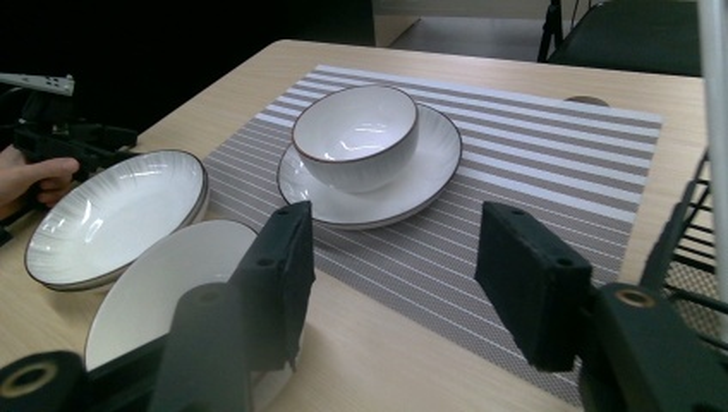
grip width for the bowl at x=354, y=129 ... 112 mm
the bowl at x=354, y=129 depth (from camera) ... 362 mm
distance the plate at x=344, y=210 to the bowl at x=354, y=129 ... 79 mm
